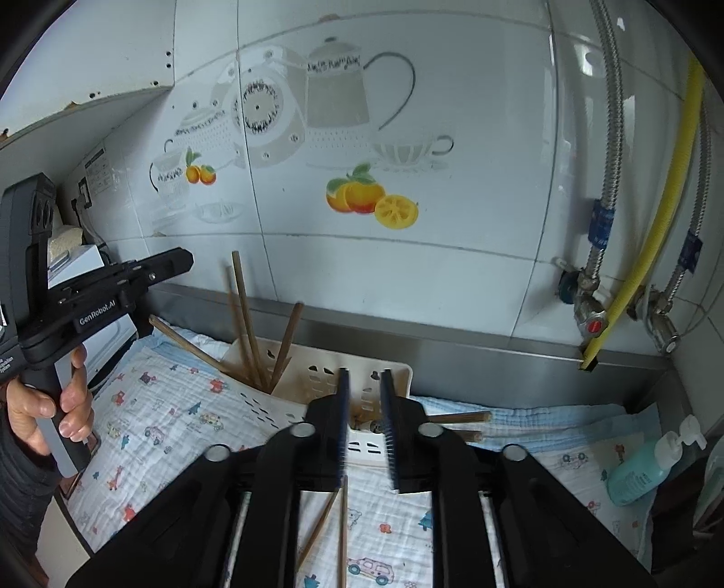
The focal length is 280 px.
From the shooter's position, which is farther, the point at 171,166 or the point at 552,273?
the point at 171,166

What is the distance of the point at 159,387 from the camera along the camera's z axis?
40.3 cm

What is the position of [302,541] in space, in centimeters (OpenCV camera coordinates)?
(-6.7, 26.3, 22.7)

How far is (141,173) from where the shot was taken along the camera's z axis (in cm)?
33.2

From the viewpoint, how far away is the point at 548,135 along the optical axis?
0.574 ft

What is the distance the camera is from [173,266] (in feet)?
0.564

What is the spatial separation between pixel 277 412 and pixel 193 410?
0.225 m

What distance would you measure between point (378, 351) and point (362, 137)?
0.854ft

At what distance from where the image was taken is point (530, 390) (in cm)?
32.5

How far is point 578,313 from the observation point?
213 millimetres

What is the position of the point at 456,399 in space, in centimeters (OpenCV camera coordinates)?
(13.8, 13.3, 37.5)

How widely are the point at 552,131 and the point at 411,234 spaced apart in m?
0.188

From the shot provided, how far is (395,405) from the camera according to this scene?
0.301 ft

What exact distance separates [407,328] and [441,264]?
0.311 ft

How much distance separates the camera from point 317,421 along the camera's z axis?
8.5 centimetres

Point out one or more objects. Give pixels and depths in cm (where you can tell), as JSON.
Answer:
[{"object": "white appliance", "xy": [78, 264]}, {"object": "teal pump bottle", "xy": [643, 471]}, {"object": "steel ledge", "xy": [498, 358], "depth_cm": 31.1}, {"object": "yellow hose", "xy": [643, 253]}, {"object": "white slotted utensil holder", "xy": [312, 385], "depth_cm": 31.1}]

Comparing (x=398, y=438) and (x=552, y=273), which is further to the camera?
(x=552, y=273)

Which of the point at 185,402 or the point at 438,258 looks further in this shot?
the point at 185,402
